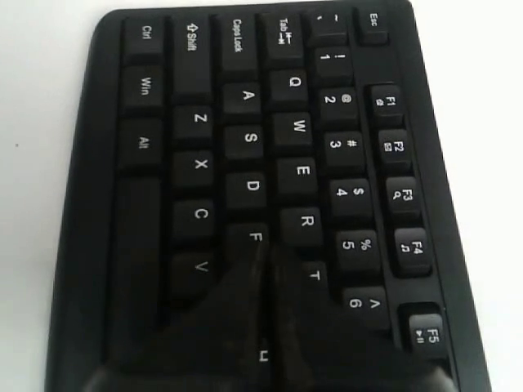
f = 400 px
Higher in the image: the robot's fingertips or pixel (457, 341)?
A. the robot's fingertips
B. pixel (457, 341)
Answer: A
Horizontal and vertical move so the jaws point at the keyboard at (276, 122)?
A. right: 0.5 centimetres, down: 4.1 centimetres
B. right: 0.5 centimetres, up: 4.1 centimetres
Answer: B
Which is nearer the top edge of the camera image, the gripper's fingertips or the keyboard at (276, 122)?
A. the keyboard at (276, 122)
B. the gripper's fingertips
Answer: A
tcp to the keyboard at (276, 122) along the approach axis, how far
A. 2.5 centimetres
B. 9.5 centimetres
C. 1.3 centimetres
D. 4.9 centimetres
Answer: D
